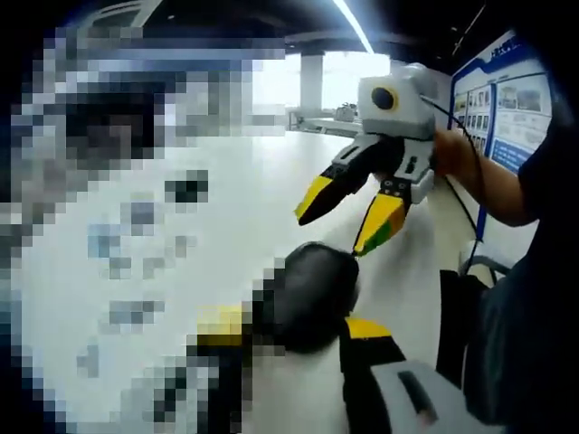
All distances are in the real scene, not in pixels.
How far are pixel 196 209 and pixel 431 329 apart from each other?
300mm

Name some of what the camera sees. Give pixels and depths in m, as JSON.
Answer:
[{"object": "black earbud case", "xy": [308, 295], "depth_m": 0.108}]

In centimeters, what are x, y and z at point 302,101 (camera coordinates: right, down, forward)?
(18.6, -306.3, 392.7)

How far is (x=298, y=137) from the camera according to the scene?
703 millimetres

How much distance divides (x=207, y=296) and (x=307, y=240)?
0.109 m

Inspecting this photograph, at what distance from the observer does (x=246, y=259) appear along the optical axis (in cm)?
17.0

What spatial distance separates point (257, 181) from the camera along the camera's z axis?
1.049 feet

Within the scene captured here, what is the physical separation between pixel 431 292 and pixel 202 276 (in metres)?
0.207

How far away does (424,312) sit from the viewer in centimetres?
11.9

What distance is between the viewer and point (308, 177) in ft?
1.100

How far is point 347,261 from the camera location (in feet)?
0.443

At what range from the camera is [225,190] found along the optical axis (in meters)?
0.292

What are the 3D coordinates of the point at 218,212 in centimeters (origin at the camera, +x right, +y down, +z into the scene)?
(-10.0, -1.9, 23.5)

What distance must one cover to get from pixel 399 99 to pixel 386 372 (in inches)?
7.51

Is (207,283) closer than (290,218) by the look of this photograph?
Yes

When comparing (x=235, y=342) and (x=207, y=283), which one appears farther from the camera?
(x=207, y=283)

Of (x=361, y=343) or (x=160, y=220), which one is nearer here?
(x=361, y=343)

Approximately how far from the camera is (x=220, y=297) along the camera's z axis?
13.5cm
